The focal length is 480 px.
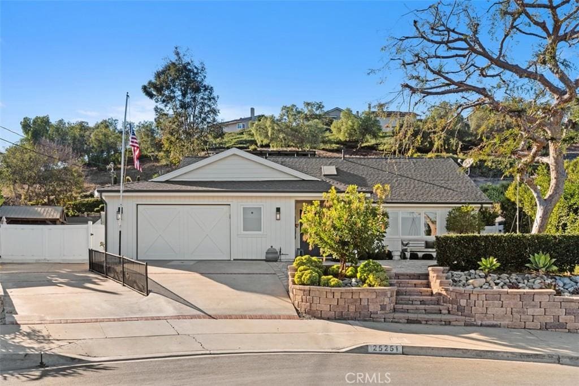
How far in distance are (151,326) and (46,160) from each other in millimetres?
31907

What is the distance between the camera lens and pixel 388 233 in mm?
18812

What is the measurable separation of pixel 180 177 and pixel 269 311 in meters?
8.80

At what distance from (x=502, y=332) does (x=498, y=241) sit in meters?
2.98

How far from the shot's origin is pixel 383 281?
1145 centimetres

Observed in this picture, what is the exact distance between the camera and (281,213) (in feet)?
55.8

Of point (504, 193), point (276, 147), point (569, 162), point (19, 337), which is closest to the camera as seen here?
point (19, 337)

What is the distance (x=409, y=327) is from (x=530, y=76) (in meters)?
8.01

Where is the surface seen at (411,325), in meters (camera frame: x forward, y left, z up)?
(10.66, -2.68, -2.92)

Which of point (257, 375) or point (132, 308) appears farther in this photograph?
point (132, 308)

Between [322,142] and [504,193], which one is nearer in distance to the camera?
[504,193]

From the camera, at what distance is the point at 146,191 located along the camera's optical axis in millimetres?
16750

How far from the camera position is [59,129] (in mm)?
62094

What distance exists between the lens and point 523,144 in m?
14.3

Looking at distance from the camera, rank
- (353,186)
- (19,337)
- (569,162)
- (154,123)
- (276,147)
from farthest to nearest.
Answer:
(154,123) > (276,147) > (569,162) > (353,186) > (19,337)

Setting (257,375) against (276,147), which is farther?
(276,147)

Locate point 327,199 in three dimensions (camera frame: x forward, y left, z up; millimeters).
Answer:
(12969, -1007, -182)

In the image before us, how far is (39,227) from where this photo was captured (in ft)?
57.2

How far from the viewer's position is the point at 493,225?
23344 mm

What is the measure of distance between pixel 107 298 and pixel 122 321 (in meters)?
1.88

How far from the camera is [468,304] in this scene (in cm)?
1112

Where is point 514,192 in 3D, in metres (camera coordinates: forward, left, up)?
(19.11, -8.87, 0.02)

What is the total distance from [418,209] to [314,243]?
7.85 metres
